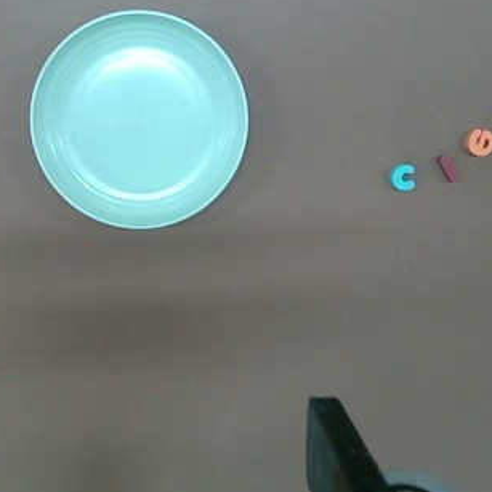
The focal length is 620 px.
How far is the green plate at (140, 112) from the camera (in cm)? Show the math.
Physical size ≈ 19.6 cm
Opposite edges: (139, 12), (139, 228)
Size in pixels = 228 - 12 = 216 px
Depth = focal length × physical size / size in pixels = 620 × 19.6 / 216 = 56.3 cm
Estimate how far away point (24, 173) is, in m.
0.597
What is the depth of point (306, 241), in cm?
60.8
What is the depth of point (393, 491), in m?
0.108
